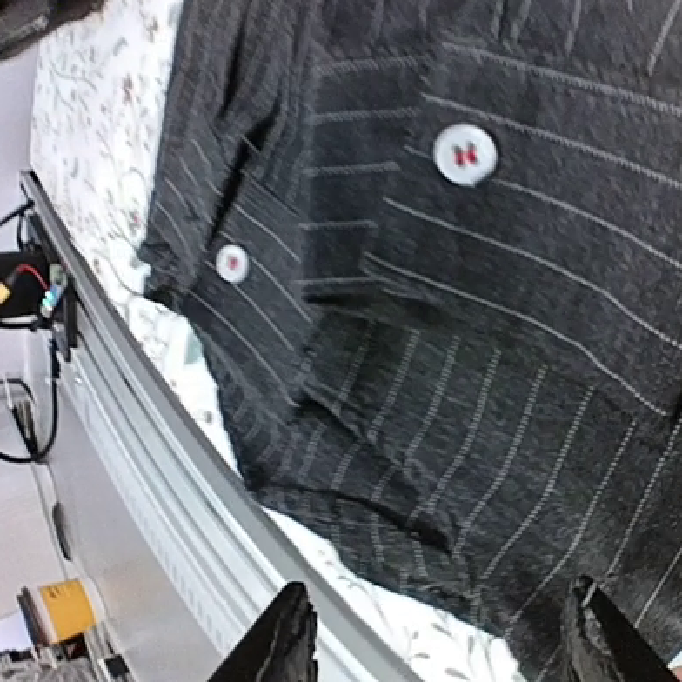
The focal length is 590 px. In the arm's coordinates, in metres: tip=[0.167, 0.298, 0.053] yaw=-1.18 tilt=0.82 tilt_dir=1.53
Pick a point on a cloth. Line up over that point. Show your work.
Cloth: pixel (637, 307)
Going straight down, the gripper lands at: (550, 531)
Error right in the picture ≈ 0.020 m
Error up in the picture ≈ 0.051 m
Picture right, in the arm's axes = (cos(yaw), sin(yaw)) = (cos(-1.18), sin(-1.18)) = (0.381, -0.925)
Picture up, in the arm's axes = (-sin(yaw), cos(yaw)) = (0.925, 0.381)
Move = error right · picture right + error up · picture up = 0.020 · (0.381, -0.925) + 0.051 · (0.925, 0.381) = (0.055, 0.001) m
Target = tip + move = (0.167, 0.298) + (0.055, 0.001) = (0.222, 0.299) m
Length of the move = √(0.055² + 0.001²) = 0.055 m
Already lined up (within 0.02 m)? 0.055 ≥ 0.02, so no
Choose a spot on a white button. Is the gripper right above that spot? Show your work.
White button: pixel (467, 153)
Going straight down, the gripper lands at: (550, 531)
Error right in the picture ≈ -0.013 m
Error up in the picture ≈ 0.078 m
Picture right, in the arm's axes = (cos(yaw), sin(yaw)) = (cos(-1.18), sin(-1.18)) = (0.381, -0.925)
Picture up, in the arm's axes = (-sin(yaw), cos(yaw)) = (0.925, 0.381)
Move = error right · picture right + error up · picture up = -0.013 · (0.381, -0.925) + 0.078 · (0.925, 0.381) = (0.067, 0.042) m
Target = tip + move = (0.167, 0.298) + (0.067, 0.042) = (0.234, 0.340) m
Length of the move = √(0.067² + 0.042²) = 0.079 m
Lined up (within 0.02 m)? 0.079 ≥ 0.02, so no
